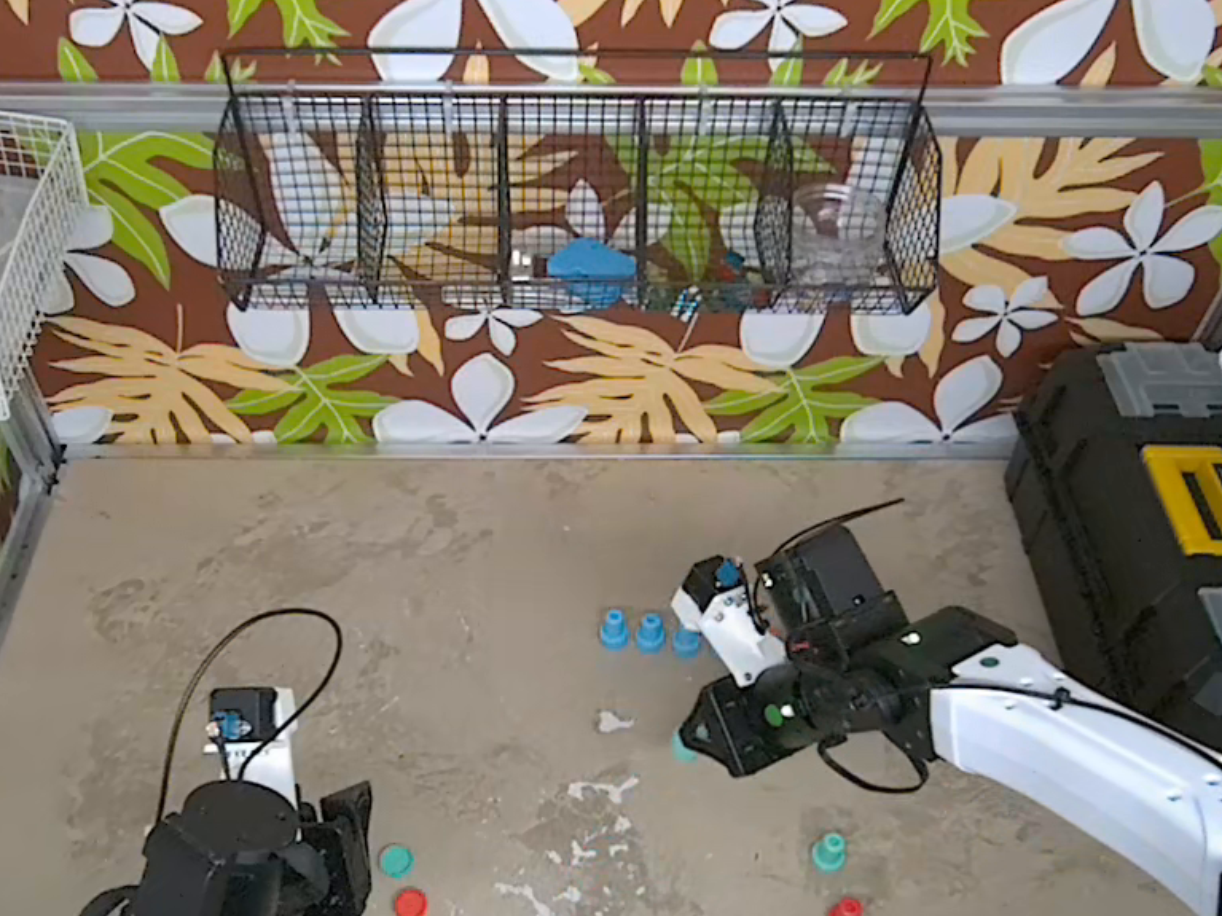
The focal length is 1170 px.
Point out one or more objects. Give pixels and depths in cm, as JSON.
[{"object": "blue object in basket", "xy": [593, 268], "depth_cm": 96.5}, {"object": "black wire basket back", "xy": [582, 183], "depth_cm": 103.4}]
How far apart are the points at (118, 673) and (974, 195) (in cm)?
88.0
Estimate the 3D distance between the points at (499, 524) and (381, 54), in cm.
44.4
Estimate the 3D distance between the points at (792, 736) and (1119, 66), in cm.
62.2
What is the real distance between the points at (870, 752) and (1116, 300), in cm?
51.3
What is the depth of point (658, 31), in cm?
91.8
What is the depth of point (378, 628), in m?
1.097
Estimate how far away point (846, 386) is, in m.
1.220
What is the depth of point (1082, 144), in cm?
99.8
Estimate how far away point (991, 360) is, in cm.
119.3
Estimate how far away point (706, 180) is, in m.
0.982
